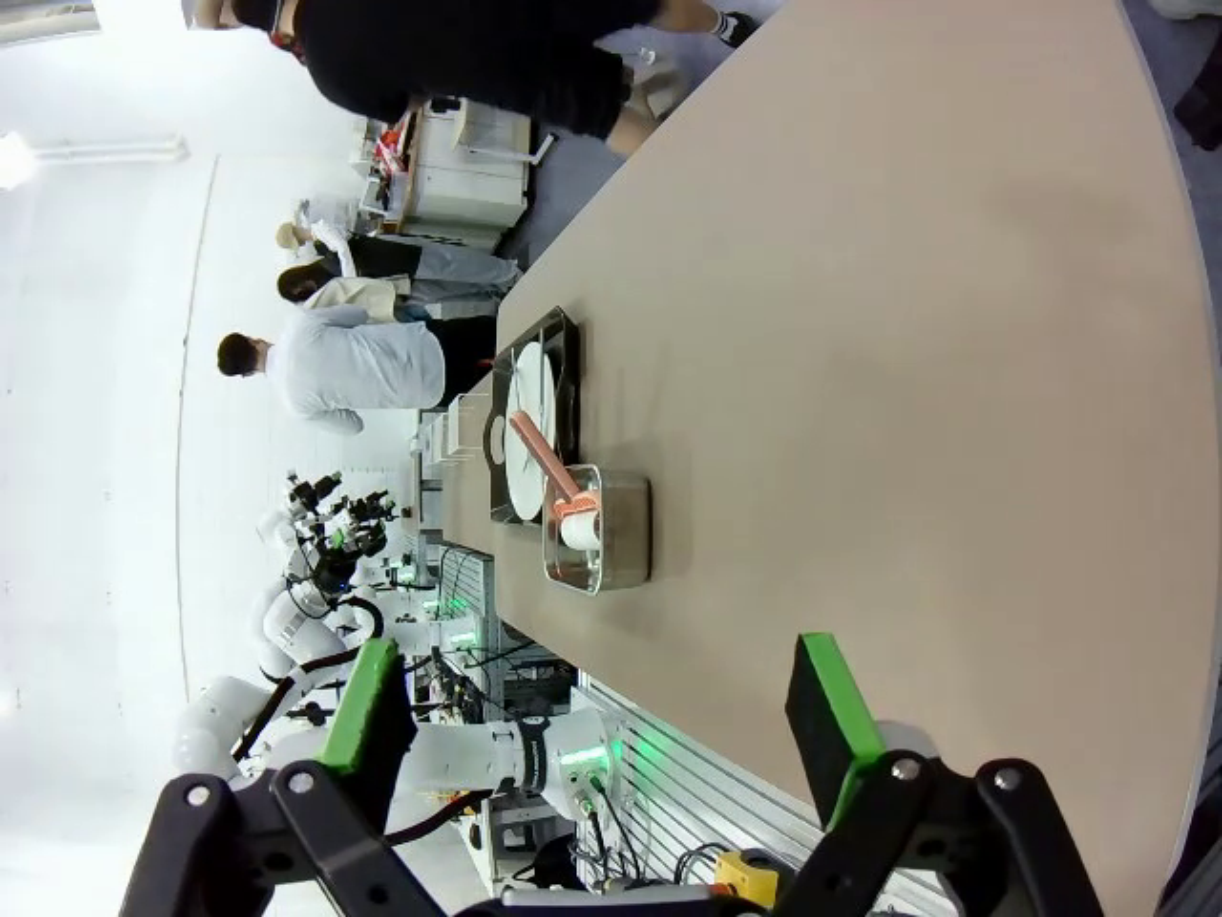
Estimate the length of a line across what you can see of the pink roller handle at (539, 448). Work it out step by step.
Physical span ≈ 10.7 cm
Endpoints: (515, 414), (574, 498)
Apparent span = √((574 - 515)² + (498 - 414)²) = 103 px
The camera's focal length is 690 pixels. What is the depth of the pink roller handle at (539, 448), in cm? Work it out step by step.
Depth = focal length · physical span / apparent span = 690 · 10.7 / 103 = 71.7 cm
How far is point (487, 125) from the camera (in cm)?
419.7
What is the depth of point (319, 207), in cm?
470.4
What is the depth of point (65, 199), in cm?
369.3
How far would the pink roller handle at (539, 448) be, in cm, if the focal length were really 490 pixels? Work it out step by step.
Depth = focal length · physical span / apparent span = 490 · 10.7 / 103 = 50.9 cm
